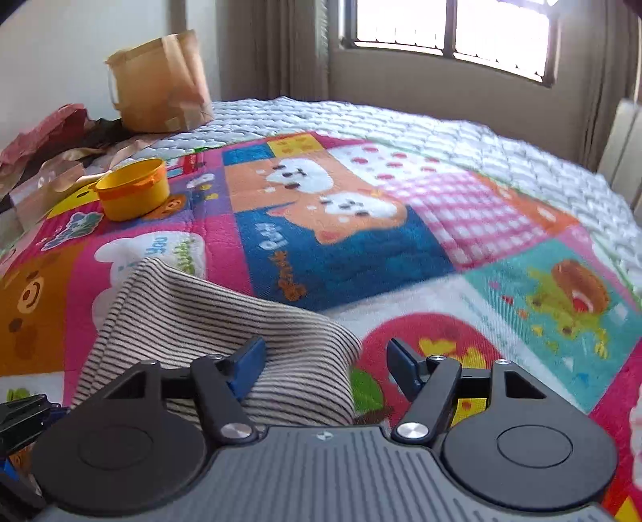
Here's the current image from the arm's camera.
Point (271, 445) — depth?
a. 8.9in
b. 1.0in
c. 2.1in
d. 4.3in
c
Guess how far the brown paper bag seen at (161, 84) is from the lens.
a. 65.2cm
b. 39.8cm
a
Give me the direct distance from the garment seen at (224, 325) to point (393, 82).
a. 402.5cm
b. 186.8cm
b
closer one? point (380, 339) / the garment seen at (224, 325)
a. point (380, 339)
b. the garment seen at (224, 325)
b
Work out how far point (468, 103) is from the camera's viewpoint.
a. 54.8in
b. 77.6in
a
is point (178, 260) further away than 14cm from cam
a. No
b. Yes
b
